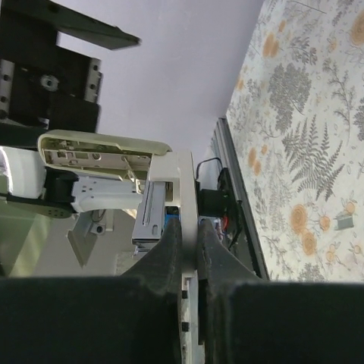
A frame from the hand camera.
Point [117, 127] and the metal staple channel near [152, 216]: which of them is farther from the lens?
Answer: point [117, 127]
Determine the distance from the lid near [100, 148] to the metal staple channel near [152, 216]. Answer in mm. No need to be exact. Leave out the unit.
Answer: 81
Along the viewing direction, how far away is point [268, 133]? Answer in mm. No need to be exact. Leave out the unit.
Answer: 525
For this image, determine the depth of the lid near [100, 148]. Answer in mm. No need to be exact. Leave out the unit.
Answer: 211
Which is nearer to us in this shot, point [301, 152] or point [109, 188]?
Answer: point [301, 152]
Is point [280, 49] at less than 300 millimeters from the camera? (Y/N)
Answer: N
Would you say point [48, 16] is behind point [35, 174], depth-wise, from the camera's view? (Y/N)
Answer: N
Report the point-to-point distance between point [301, 152] and point [109, 188]. Answer in mm. No need to be exact. Leave out the unit.
Answer: 390
